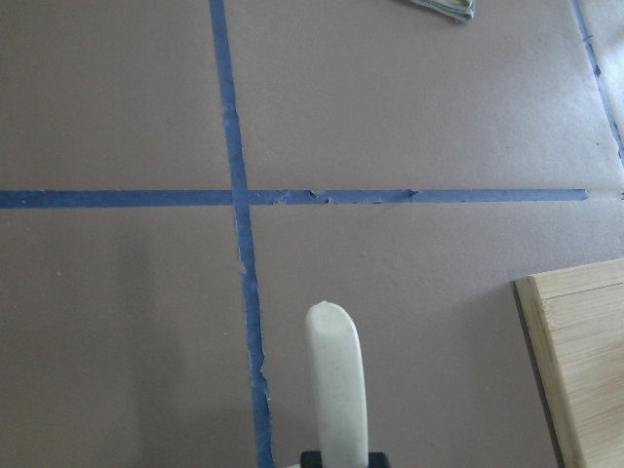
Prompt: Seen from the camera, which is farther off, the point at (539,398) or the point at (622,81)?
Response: The point at (622,81)

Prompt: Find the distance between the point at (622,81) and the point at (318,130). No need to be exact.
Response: ~384 mm

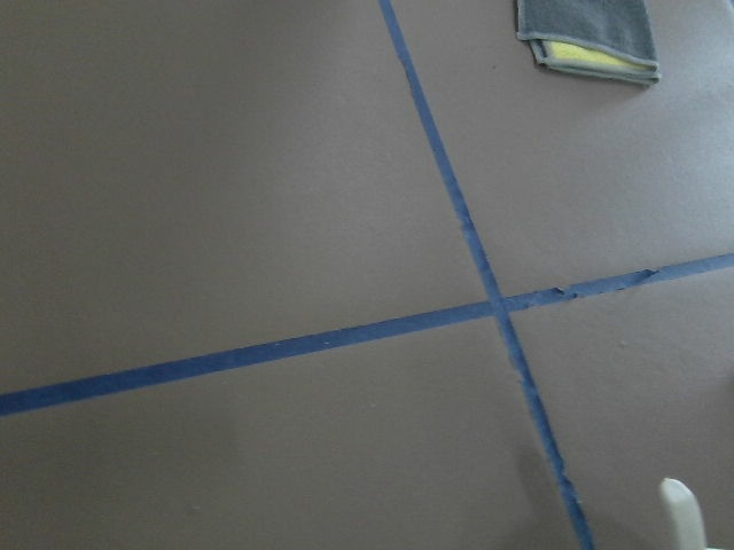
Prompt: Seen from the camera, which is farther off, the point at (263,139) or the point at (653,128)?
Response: The point at (653,128)

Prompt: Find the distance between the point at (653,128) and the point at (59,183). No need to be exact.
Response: ~429 mm

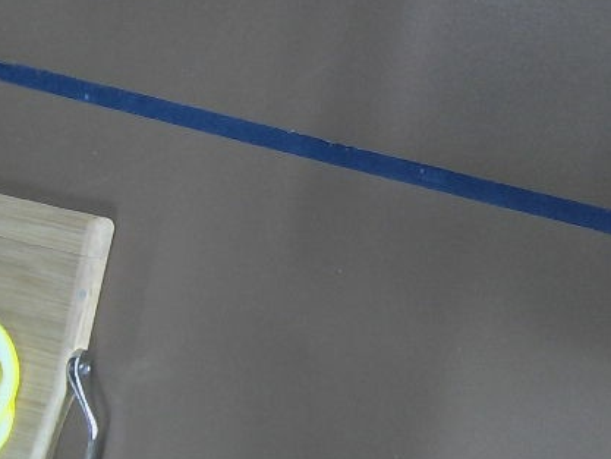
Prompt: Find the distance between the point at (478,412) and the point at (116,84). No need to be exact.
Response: ~226 mm

